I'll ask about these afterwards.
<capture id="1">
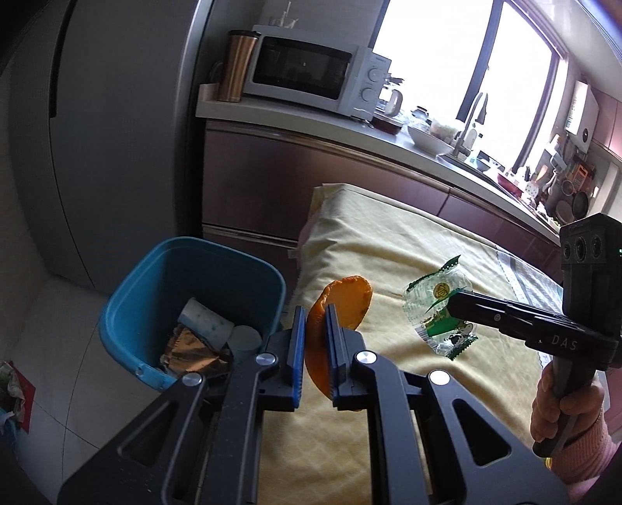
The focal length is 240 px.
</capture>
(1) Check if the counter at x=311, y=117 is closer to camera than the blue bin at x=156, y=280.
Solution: nope
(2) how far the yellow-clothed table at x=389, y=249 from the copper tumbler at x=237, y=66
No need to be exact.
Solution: The distance is about 55 cm.
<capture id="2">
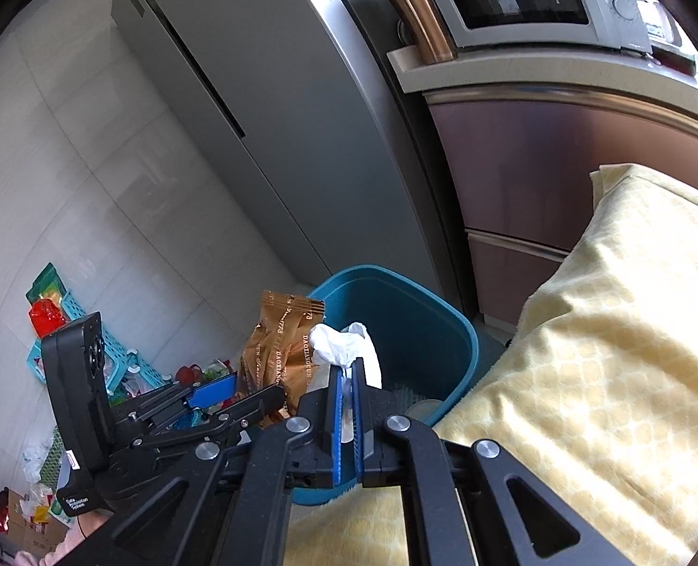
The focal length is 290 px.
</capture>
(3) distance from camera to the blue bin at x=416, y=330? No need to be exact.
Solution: 27 cm.
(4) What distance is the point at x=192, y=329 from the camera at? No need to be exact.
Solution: It's about 123 cm away.
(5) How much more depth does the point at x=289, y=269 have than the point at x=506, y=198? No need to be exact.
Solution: By about 98 cm.
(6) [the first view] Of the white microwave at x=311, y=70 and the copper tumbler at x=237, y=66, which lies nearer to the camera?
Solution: The copper tumbler is closer to the camera.
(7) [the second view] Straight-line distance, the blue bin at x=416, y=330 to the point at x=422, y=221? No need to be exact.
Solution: Somewhere around 36 cm.
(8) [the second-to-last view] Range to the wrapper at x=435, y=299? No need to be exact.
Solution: The camera is 16 cm from the wrapper at x=435, y=299.
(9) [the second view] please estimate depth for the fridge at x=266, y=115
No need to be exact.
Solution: It's roughly 59 cm from the lens.
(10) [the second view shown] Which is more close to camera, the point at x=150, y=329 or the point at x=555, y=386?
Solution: The point at x=555, y=386.
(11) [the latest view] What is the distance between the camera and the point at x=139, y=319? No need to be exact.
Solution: 104 cm.
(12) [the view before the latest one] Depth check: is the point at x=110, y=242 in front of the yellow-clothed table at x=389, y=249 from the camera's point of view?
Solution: nope
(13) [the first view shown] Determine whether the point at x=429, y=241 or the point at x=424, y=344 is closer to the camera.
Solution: It's the point at x=424, y=344.
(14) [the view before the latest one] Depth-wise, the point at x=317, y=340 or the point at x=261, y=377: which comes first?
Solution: The point at x=261, y=377 is nearer the lens.
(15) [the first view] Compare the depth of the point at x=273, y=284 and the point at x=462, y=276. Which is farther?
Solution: That's the point at x=273, y=284.
